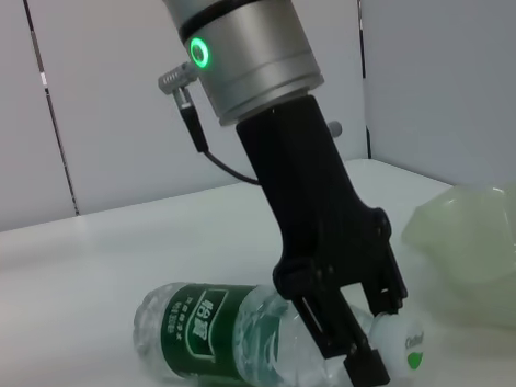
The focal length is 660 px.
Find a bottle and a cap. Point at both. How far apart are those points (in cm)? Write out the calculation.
Bottle: pixel (229, 334), depth ≈ 36.5 cm
Cap: pixel (398, 336), depth ≈ 33.3 cm
Offset in the image plane ≈ 8.9 cm
Depth offset = 36.5 - 33.3 = 3.2 cm
Distance = √(offset in the image plane² + depth offset²) = √(8.9² + 3.2²) = 9.5 cm
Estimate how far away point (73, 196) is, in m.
0.812
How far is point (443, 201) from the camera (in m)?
0.540
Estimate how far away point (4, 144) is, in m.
0.763
